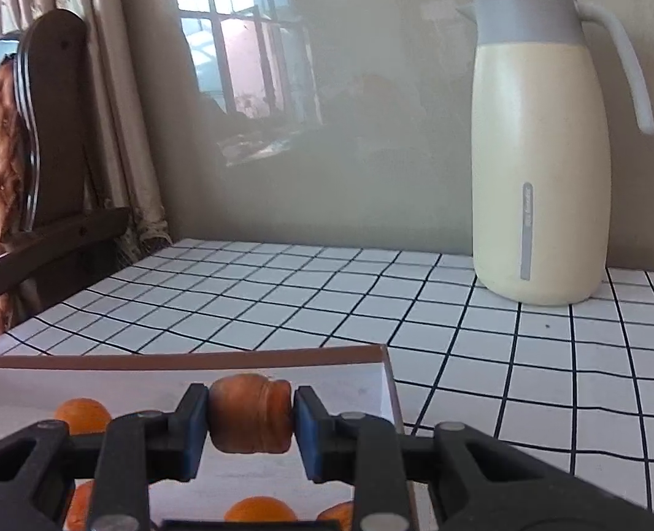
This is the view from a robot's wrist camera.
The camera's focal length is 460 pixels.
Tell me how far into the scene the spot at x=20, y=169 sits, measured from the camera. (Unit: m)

The spot at x=20, y=169 lies at roughly 0.543 m from the camera.

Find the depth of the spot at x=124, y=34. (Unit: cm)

The z-distance from the camera to the spot at x=124, y=34 is 58.9 cm.

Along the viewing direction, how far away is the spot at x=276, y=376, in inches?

Looking through the camera, the spot at x=276, y=376 is about 9.9 in away.

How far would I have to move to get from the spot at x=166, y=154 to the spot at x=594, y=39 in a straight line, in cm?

distance from the spot at x=166, y=154 to the spot at x=594, y=39 is roughly 61.2 cm

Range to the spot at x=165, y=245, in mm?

Looking through the camera, the spot at x=165, y=245 is about 698 mm away.

